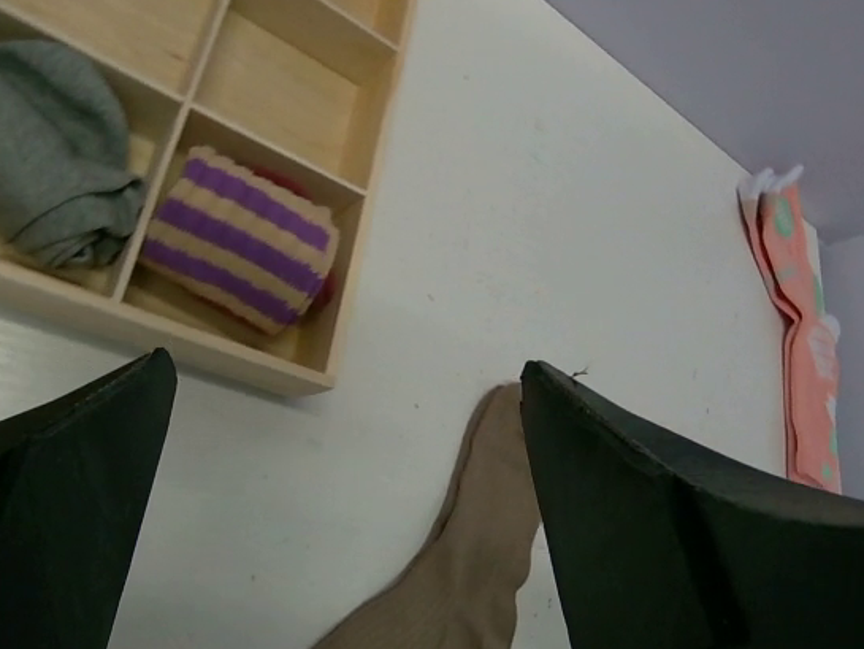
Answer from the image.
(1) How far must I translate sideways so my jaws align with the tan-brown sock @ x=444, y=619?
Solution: Right: 51mm
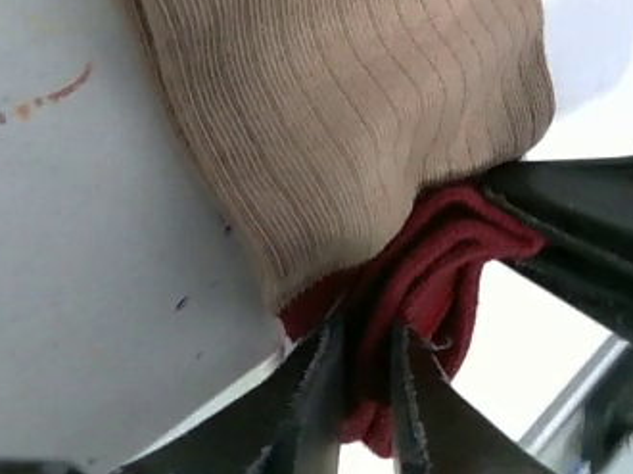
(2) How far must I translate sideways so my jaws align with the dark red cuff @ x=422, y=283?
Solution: Right: 11mm
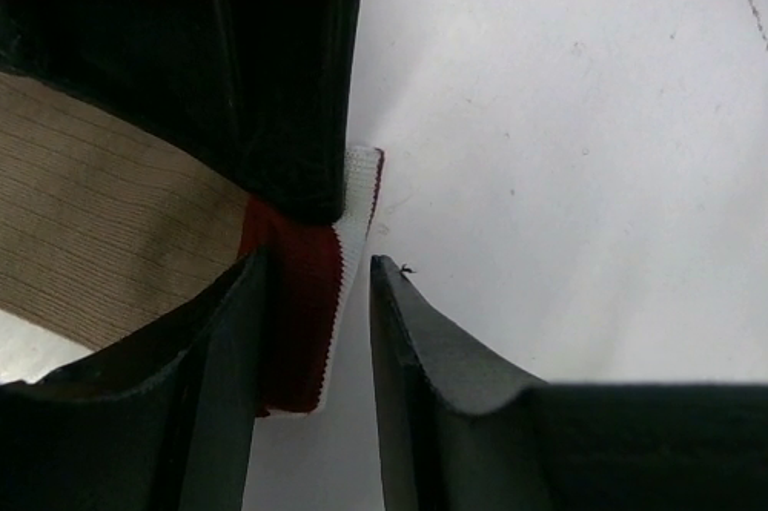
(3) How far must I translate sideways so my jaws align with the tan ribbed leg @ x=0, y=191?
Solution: Left: 84mm
